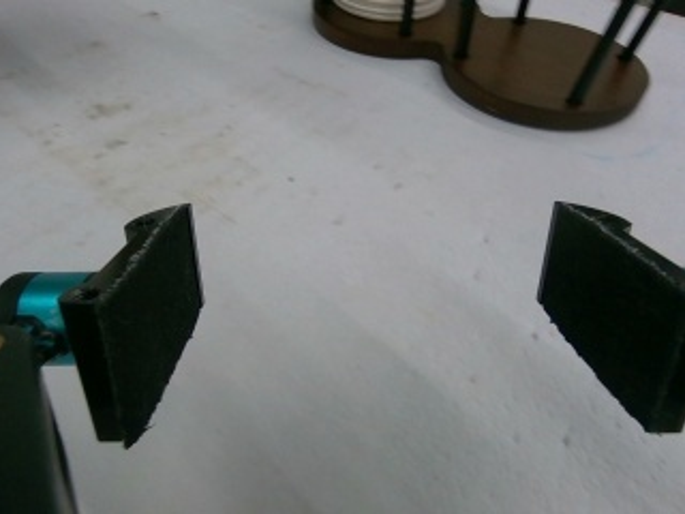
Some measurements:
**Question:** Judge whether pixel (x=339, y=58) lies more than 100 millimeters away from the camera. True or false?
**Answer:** True.

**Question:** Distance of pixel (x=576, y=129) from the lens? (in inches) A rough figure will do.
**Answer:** 9 inches.

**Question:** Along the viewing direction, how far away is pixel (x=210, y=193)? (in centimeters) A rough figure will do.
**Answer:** 19 centimeters.

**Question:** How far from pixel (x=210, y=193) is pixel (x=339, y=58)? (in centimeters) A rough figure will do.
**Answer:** 13 centimeters.

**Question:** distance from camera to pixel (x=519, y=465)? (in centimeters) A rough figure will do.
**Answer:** 12 centimeters.

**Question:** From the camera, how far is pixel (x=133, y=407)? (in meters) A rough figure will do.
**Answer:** 0.07 meters.

